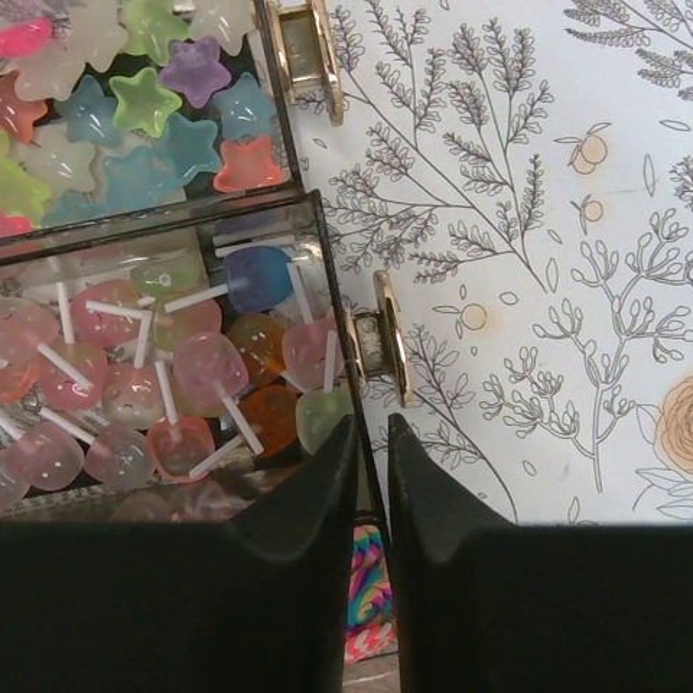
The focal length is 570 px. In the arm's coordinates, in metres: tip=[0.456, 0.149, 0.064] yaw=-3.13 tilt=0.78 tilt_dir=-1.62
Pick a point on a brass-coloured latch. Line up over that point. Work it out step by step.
Brass-coloured latch: pixel (301, 29)
Going straight down, the gripper lands at: (365, 394)
Gap right in the picture ≈ -0.018 m
Gap up in the picture ≈ 0.101 m
Picture right, in the arm's axes = (cos(yaw), sin(yaw)) = (cos(-3.13), sin(-3.13)) = (-1.000, -0.012)
Picture up, in the arm's axes = (-sin(yaw), cos(yaw)) = (0.012, -1.000)
Move = gap right × picture right + gap up × picture up = -0.018 × (-1.000, -0.012) + 0.101 × (0.012, -1.000) = (0.019, -0.101) m
New position = tip + move = (0.456, 0.149) + (0.019, -0.101) = (0.475, 0.048) m
Length of the move = √(0.019² + (-0.101)²) = 0.103 m
Lined up before the move (within 0.02 m)? 0.103 ≥ 0.02, so no
